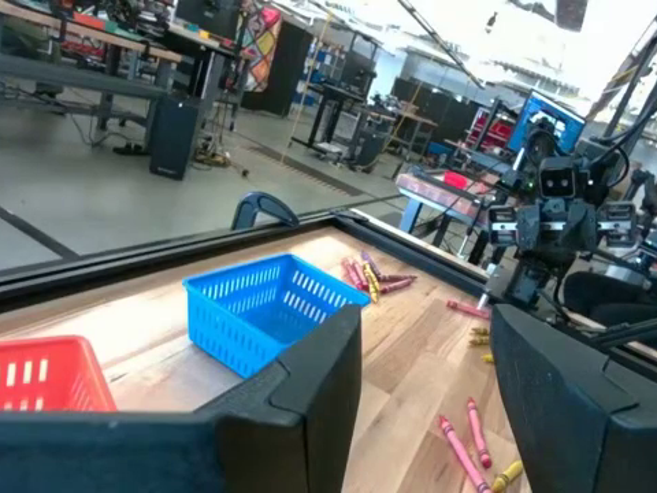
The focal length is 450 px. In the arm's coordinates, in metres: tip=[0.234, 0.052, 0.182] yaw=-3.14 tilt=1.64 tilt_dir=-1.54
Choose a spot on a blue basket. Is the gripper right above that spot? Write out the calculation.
Blue basket: pixel (260, 301)
Spot straight below the gripper: below the picture
Gap right in the picture ≈ -0.096 m
Gap up in the picture ≈ 0.332 m
Picture right, in the arm's axes = (cos(yaw), sin(yaw)) = (cos(-3.14), sin(-3.14)) = (-1.000, -0.002)
Picture up, in the arm's axes = (-sin(yaw), cos(yaw)) = (0.002, -1.000)
Move = gap right × picture right + gap up × picture up = -0.096 × (-1.000, -0.002) + 0.332 × (0.002, -1.000) = (0.097, -0.332) m
Target = tip + move = (0.234, 0.052) + (0.097, -0.332) = (0.331, -0.280) m
Length of the move = √(0.097² + (-0.332)²) = 0.346 m
Lined up (within 0.02 m)? 0.346 ≥ 0.02, so no
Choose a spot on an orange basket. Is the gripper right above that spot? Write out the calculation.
Orange basket: pixel (26, 374)
Spot straight below the gripper: below the picture
Gap right in the picture ≈ -0.174 m
Gap up in the picture ≈ 0.117 m
Picture right, in the arm's axes = (cos(yaw), sin(yaw)) = (cos(-3.14), sin(-3.14)) = (-1.000, -0.002)
Picture up, in the arm's axes = (-sin(yaw), cos(yaw)) = (0.002, -1.000)
Move = gap right × picture right + gap up × picture up = -0.174 × (-1.000, -0.002) + 0.117 × (0.002, -1.000) = (0.174, -0.117) m
Target = tip + move = (0.234, 0.052) + (0.174, -0.117) = (0.408, -0.065) m
Length of the move = √(0.174² + (-0.117)²) = 0.210 m
Lined up (within 0.02 m)? 0.210 ≥ 0.02, so no
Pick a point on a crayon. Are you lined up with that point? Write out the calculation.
Crayon: pixel (449, 436)
Spot straight below the gripper: below the picture
Gap right in the picture ≈ 0.110 m
Gap up in the picture ≈ 0.231 m
Picture right, in the arm's axes = (cos(yaw), sin(yaw)) = (cos(-3.14), sin(-3.14)) = (-1.000, -0.002)
Picture up, in the arm's axes = (-sin(yaw), cos(yaw)) = (0.002, -1.000)
Move = gap right × picture right + gap up × picture up = 0.110 × (-1.000, -0.002) + 0.231 × (0.002, -1.000) = (-0.110, -0.231) m
Target = tip + move = (0.234, 0.052) + (-0.110, -0.231) = (0.124, -0.179) m
Length of the move = √((-0.110)² + (-0.231)²) = 0.256 m
Lined up (within 0.02 m)? 0.256 ≥ 0.02, so no
